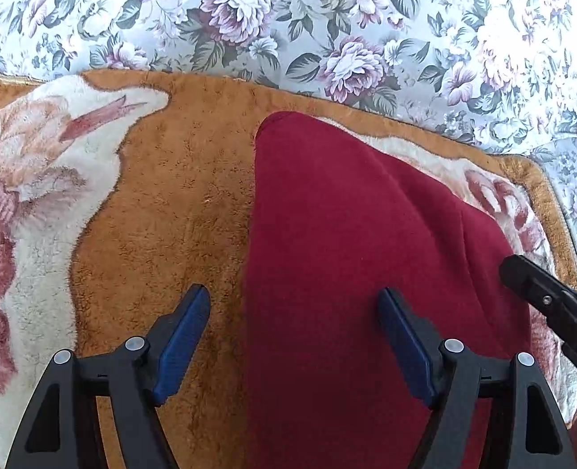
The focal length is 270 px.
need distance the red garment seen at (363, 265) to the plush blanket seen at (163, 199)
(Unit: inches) 5.6 in
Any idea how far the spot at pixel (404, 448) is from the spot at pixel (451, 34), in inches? 16.5 in
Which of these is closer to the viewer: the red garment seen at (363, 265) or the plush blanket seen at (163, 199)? The red garment
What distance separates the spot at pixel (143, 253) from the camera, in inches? 6.3 in
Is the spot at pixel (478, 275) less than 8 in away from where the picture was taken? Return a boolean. True
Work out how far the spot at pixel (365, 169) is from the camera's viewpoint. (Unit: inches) 5.7 in
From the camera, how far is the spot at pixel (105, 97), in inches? 8.7 in
